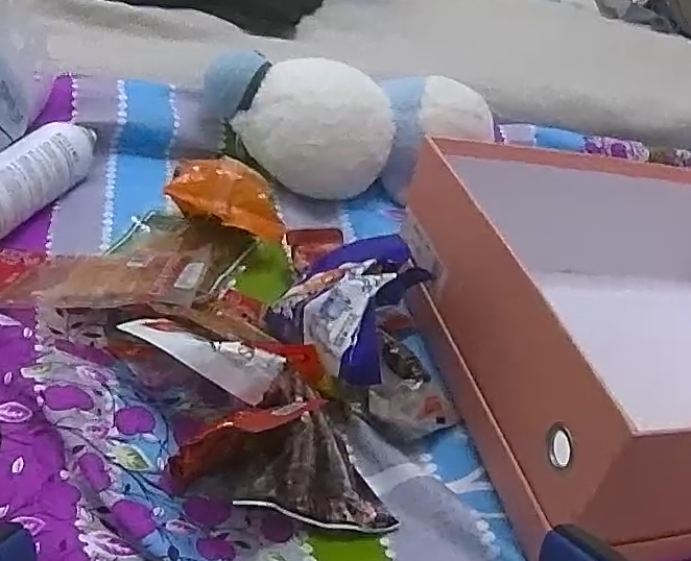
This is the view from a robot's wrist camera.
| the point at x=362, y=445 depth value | 0.456 metres |
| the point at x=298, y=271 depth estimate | 0.579 metres |
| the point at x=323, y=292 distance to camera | 0.457 metres |
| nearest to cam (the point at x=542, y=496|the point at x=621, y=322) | The point at x=542, y=496 |
